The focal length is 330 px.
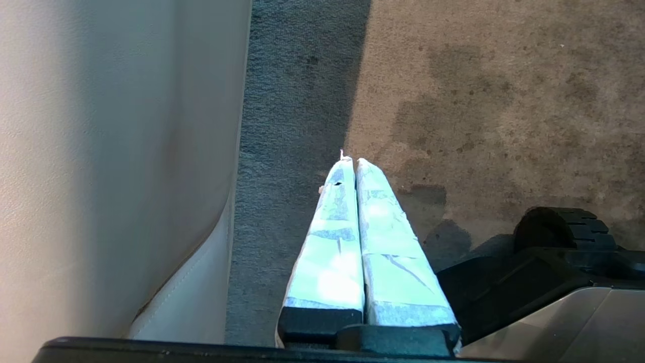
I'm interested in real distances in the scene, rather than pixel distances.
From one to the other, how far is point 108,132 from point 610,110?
629 millimetres

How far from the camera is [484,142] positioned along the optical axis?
50.4 centimetres

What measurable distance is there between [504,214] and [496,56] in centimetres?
24.8

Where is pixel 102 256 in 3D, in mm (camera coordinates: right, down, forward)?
(-91, 29, 133)

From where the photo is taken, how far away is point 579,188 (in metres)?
0.517

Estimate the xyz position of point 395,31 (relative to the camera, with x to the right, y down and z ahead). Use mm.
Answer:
(102, -221, 465)

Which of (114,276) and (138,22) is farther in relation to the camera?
(114,276)

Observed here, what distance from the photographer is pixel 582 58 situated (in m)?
0.463

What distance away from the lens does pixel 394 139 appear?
50.9cm

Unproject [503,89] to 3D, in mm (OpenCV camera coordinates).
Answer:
(266, -144, 480)

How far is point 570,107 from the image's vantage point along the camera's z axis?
0.483 meters

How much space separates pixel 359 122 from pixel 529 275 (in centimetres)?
29.9

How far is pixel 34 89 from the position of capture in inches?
3.71

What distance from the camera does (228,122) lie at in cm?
26.2

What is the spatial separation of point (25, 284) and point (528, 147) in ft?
1.909

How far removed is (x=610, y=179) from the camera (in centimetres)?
51.1

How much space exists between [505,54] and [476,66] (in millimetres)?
43

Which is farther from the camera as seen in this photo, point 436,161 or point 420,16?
point 436,161

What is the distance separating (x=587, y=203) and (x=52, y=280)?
0.665 meters

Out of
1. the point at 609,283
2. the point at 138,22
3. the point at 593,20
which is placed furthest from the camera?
the point at 593,20

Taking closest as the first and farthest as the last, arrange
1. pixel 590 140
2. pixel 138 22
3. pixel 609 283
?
pixel 138 22
pixel 609 283
pixel 590 140

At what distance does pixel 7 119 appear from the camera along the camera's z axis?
93 mm

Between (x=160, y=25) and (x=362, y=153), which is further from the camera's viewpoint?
(x=362, y=153)
